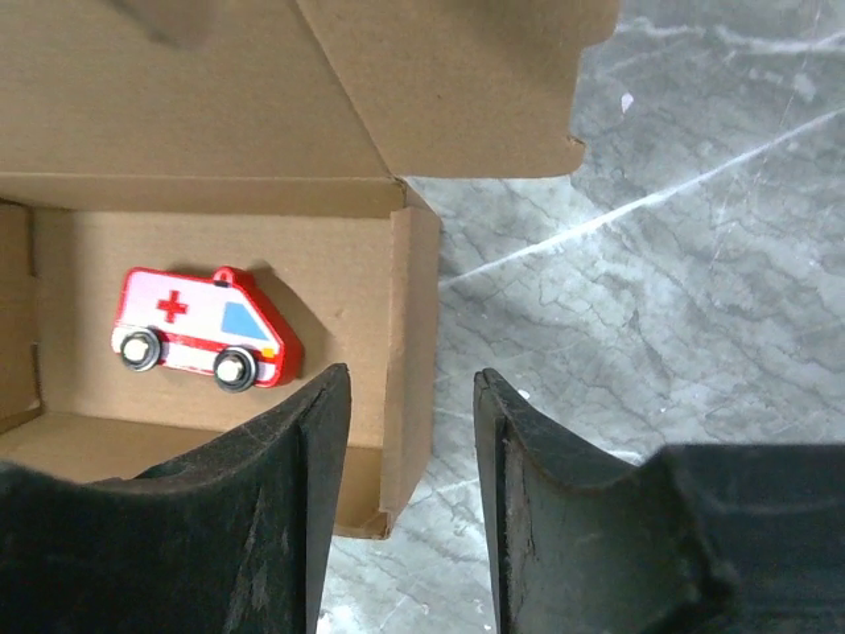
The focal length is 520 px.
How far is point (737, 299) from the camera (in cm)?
17.6
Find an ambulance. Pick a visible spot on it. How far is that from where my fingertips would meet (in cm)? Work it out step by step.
Where the fingertips would meet: pixel (421, 372), depth ≈ 14.9 cm
Ambulance: pixel (215, 326), depth ≈ 18.9 cm
Ahead = object depth − fingertip depth = 18.9 − 14.9 = 4.0 cm
Right of the fingertips ≈ -7.6 cm
Down from the fingertips ≈ -1.2 cm
Straight-line distance = √(ahead² + right² + down²) = √(4.0² + (-7.6)² + (-1.2)²) = 8.7 cm
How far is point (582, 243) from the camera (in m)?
0.18
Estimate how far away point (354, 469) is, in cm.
18.8
